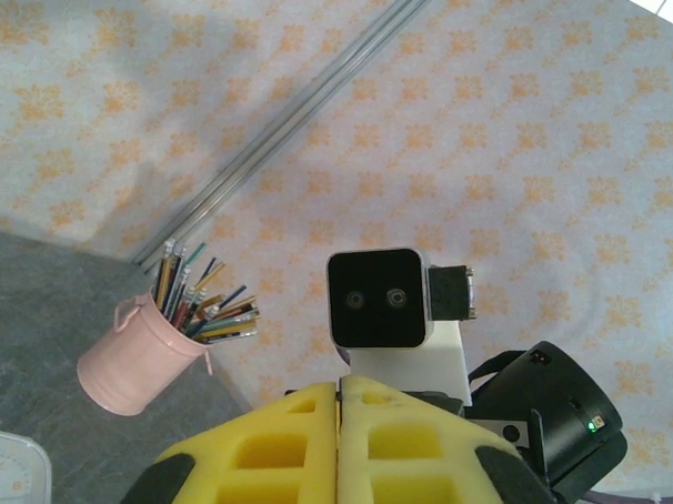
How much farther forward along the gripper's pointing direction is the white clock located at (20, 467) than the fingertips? approximately 4.9 inches
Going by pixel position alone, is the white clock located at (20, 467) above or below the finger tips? below
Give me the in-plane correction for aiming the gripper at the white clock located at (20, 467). left 8.6 inches; down 7.7 inches
